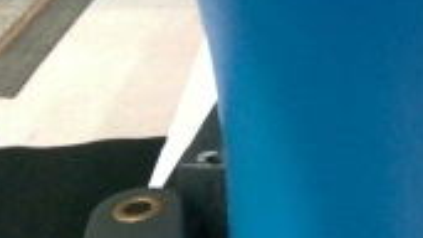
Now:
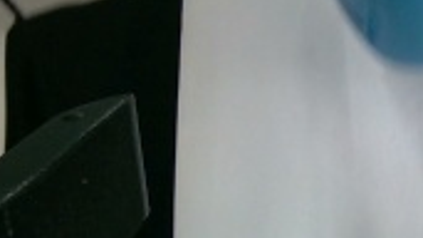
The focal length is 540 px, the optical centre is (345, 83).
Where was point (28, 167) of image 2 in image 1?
on the gripper
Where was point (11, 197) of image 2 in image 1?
on the gripper
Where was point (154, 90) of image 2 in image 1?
out of view
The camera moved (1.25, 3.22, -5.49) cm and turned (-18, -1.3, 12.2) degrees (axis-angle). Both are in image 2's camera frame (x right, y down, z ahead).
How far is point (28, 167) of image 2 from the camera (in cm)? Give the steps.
Same point in image 1: it moves with the camera, so can't triangulate
Estimated depth ≈ 6.8 cm
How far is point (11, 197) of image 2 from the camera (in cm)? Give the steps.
Same point in image 1: it moves with the camera, so can't triangulate
Estimated depth ≈ 6.2 cm
